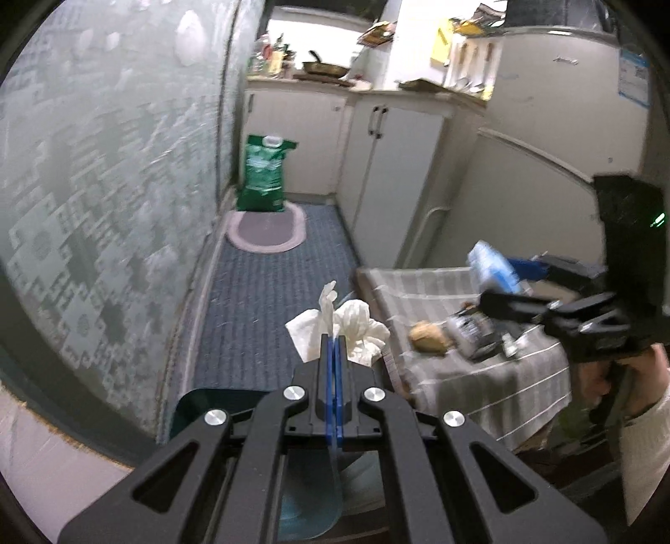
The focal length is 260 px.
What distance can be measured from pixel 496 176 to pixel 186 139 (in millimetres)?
725

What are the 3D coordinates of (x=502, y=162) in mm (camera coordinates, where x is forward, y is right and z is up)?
(411, 354, 240)

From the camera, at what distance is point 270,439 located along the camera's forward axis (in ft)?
0.197

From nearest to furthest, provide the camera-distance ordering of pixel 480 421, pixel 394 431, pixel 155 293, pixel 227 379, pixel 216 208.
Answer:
pixel 394 431, pixel 480 421, pixel 155 293, pixel 227 379, pixel 216 208

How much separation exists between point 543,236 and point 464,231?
9.28 inches

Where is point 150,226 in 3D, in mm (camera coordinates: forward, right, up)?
(396, -346, 98)

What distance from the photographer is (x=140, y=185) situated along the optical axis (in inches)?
12.84

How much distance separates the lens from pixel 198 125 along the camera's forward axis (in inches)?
21.96

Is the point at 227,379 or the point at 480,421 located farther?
the point at 227,379

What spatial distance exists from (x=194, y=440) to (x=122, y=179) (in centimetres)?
39.5

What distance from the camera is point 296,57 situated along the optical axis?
1.193m

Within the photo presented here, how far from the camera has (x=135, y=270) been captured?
0.347 metres

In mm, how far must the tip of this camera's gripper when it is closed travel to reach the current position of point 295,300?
772

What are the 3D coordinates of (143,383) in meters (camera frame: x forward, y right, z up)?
(0.346, -0.343, -0.192)

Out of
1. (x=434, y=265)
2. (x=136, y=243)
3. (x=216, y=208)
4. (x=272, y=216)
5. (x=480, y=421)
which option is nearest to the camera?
(x=480, y=421)

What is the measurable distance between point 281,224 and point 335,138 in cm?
57.2

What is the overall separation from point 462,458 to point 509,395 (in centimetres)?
22.8

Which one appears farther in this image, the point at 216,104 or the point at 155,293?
the point at 216,104

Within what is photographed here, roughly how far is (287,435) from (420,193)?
67.5cm

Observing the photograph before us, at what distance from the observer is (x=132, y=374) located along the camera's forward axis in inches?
12.24

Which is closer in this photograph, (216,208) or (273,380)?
(273,380)

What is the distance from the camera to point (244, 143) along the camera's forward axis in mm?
1201

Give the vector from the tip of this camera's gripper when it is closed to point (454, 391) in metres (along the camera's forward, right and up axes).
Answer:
(0.058, 0.106, -0.064)

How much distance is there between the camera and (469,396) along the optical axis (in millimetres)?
189

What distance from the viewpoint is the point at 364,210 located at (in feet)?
3.480

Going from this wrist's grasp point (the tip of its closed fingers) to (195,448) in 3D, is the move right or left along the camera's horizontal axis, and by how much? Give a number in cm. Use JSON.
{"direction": "left", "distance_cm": 3.9}

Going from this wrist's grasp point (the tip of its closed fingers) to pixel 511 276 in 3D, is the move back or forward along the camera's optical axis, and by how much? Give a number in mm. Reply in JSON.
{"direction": "forward", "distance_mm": 44}
